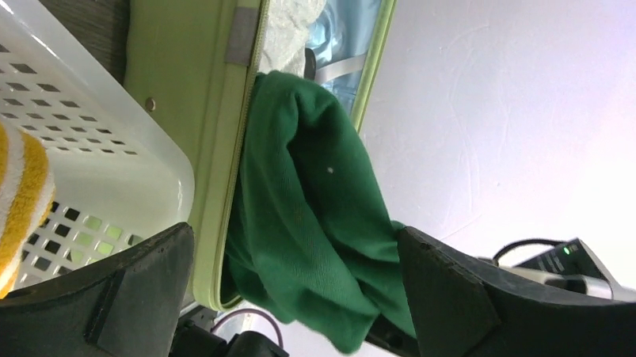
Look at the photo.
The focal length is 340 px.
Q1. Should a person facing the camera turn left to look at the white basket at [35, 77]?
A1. no

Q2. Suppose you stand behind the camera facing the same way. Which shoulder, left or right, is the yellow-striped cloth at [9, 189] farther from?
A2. right

